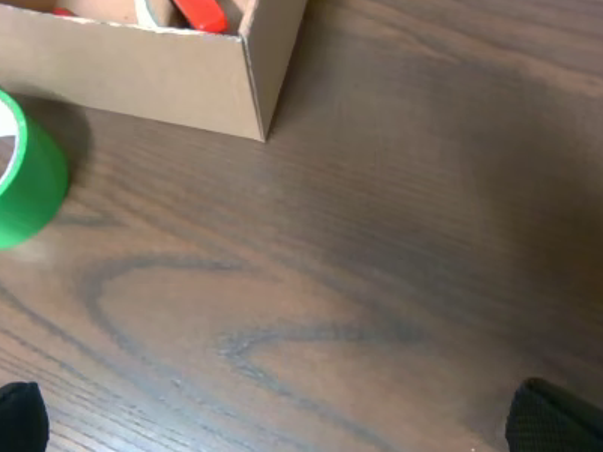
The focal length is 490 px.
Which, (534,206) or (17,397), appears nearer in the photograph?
(17,397)

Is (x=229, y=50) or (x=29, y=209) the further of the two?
(x=29, y=209)

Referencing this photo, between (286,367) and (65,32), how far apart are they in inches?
8.29

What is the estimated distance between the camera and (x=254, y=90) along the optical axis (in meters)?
0.26

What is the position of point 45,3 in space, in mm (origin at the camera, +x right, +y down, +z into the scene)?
(-187, -163, 349)

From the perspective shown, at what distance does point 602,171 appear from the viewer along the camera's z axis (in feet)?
0.99

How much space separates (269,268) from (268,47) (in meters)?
0.12

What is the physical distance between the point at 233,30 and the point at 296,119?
8.1 cm

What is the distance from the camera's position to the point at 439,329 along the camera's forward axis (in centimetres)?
27.4

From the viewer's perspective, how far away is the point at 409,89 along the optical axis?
1.067 feet

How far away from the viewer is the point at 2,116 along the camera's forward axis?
29.5 centimetres

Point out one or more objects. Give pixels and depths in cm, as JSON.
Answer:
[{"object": "table", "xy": [399, 272], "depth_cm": 28.5}]

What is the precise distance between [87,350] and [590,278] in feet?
0.95

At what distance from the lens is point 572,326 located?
0.27 metres

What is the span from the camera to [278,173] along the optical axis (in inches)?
12.10

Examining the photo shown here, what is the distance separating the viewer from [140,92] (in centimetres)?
28.7

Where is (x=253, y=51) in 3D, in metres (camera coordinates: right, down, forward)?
(-0.023, -0.084, 0.237)

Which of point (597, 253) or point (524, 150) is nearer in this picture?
point (597, 253)
